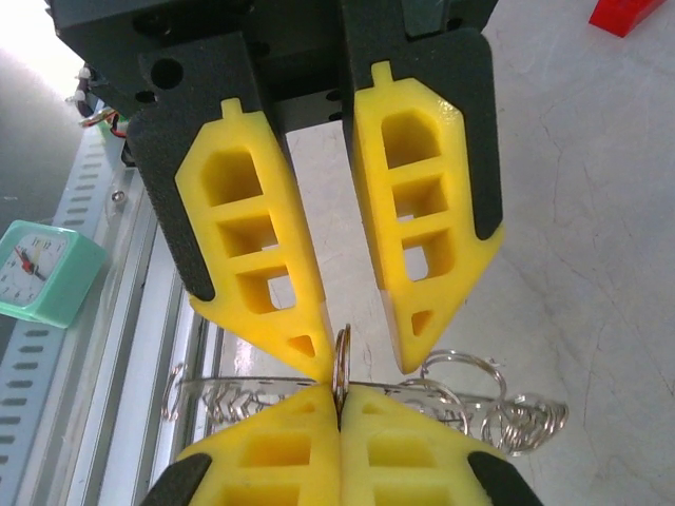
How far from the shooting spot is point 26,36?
435 millimetres

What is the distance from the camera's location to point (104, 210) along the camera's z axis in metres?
0.319

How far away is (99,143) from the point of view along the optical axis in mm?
351

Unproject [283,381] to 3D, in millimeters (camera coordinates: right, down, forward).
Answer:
(-29, 74, 240)

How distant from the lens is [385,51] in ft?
0.253

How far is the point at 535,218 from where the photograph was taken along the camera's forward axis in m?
0.274

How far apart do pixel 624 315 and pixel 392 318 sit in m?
0.216

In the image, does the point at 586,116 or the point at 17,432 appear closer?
the point at 17,432

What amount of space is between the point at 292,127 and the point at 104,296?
0.736 ft

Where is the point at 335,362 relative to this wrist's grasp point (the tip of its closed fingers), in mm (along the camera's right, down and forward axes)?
(-1, -11, 0)

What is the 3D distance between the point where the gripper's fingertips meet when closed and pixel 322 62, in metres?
0.082

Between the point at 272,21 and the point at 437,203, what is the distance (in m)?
0.050

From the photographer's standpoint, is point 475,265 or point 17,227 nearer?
point 475,265

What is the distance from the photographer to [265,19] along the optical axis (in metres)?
0.081

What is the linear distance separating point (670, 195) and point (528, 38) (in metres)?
0.174

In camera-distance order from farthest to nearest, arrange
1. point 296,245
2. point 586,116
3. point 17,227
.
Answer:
point 586,116
point 17,227
point 296,245

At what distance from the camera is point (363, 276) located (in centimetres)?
27.1

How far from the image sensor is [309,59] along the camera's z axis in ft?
0.321

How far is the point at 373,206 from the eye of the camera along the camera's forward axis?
0.084m

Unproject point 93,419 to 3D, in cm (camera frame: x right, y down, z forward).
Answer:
(-14.6, 10.0, 25.0)

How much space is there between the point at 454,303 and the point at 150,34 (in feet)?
0.268

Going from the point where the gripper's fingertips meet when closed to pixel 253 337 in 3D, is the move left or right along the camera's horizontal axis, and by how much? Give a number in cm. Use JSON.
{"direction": "left", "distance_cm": 1.9}

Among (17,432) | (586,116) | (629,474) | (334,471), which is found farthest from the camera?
(586,116)

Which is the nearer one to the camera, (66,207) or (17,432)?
(17,432)

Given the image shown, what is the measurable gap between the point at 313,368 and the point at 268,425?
2.1 cm

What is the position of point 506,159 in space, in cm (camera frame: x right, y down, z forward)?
(12.6, -6.8, 29.8)

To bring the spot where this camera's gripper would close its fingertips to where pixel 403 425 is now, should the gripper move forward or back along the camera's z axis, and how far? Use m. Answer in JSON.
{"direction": "back", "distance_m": 0.020}
